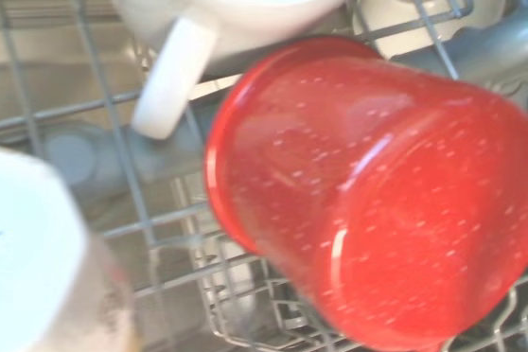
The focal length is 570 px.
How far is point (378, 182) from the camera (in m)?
0.145
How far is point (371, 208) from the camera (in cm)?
14.7
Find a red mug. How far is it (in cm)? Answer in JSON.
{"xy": [367, 186], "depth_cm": 14.5}
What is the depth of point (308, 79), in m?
0.186
